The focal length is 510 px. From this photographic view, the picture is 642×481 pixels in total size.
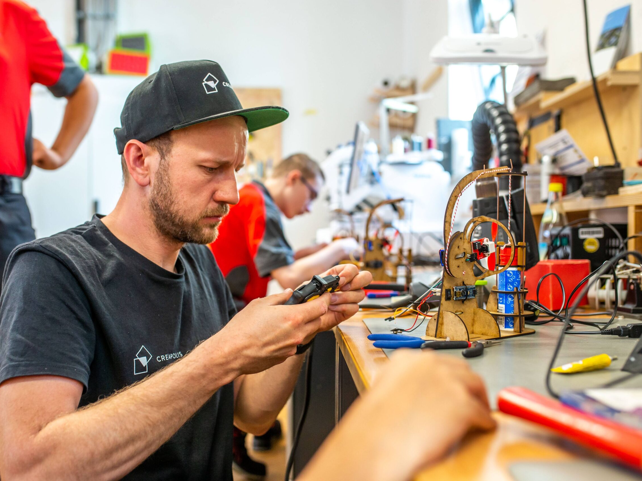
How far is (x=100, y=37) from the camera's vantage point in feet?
16.6

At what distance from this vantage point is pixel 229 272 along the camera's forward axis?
2198 mm

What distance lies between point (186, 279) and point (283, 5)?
4.93m

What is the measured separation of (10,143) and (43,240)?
29.9 inches

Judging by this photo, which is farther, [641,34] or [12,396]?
[641,34]

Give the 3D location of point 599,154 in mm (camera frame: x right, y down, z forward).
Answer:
(1069, -331, 1995)

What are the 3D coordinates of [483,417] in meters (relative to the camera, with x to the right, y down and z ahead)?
(0.12, 0.14, 0.40)

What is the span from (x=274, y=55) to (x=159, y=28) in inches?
46.7

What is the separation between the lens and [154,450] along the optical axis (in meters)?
0.73

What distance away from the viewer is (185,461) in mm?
909

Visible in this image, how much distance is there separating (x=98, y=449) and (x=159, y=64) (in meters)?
5.18

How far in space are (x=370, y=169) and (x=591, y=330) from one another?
6.32 ft

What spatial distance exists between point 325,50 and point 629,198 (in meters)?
4.45

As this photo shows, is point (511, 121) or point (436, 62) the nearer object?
point (511, 121)

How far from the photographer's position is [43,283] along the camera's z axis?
767 millimetres

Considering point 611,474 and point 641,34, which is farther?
point 641,34

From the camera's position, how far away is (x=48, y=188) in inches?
171

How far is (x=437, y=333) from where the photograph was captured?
841 mm

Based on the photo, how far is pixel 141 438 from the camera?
69 cm

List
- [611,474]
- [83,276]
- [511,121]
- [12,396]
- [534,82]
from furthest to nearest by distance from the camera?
[534,82] → [511,121] → [83,276] → [12,396] → [611,474]

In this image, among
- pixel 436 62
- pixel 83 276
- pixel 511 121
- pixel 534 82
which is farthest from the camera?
pixel 534 82

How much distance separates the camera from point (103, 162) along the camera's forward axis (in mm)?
4426

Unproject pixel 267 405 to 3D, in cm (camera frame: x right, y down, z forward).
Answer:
(-11, 35, 108)
